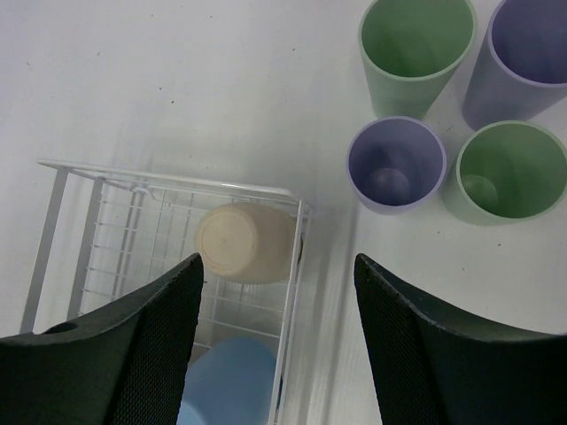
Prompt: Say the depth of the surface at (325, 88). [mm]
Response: The surface at (325, 88) sits about 414 mm away.

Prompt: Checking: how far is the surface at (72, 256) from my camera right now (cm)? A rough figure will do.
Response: 46 cm or so.

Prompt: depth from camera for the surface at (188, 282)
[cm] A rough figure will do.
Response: It's 12 cm away.

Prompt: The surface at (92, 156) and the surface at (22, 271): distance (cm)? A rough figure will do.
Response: 19 cm or so.

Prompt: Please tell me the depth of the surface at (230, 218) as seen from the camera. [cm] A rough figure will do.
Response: 25 cm, roughly.

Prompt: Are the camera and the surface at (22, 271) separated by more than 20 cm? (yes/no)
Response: Yes

